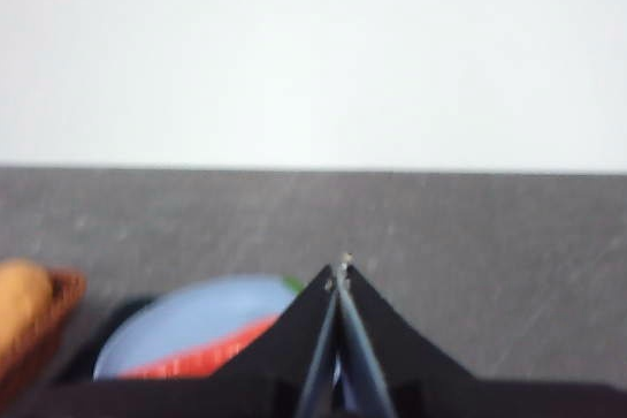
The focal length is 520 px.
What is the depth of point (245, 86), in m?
0.796
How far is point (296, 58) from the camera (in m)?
0.768
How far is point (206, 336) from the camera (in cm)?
46.4
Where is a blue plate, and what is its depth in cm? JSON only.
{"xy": [199, 312], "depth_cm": 48.3}
